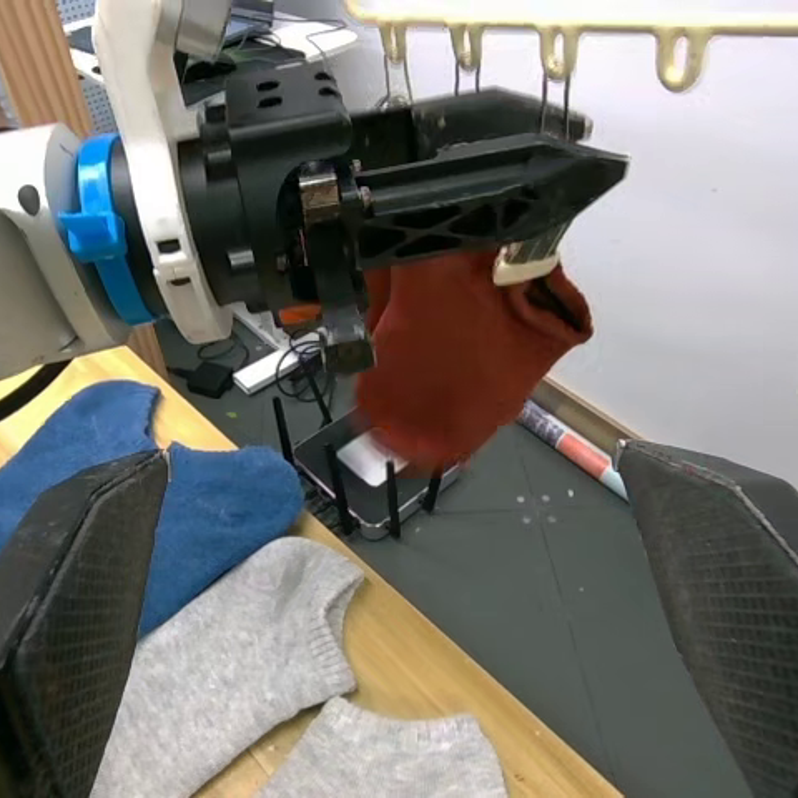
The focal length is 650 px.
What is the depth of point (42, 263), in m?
0.155
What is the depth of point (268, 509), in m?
0.351
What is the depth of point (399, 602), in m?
0.321
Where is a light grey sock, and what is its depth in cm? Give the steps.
Location: (250, 655)
Opposite edges: (179, 612), (260, 736)
Size in the image = √((260 − 179)² + (736 − 612)²) = 148 px
Real size ≈ 7.0 cm
Depth = focal length × real size ÷ size in the image = 650 × 7.0 ÷ 148 = 30.7 cm
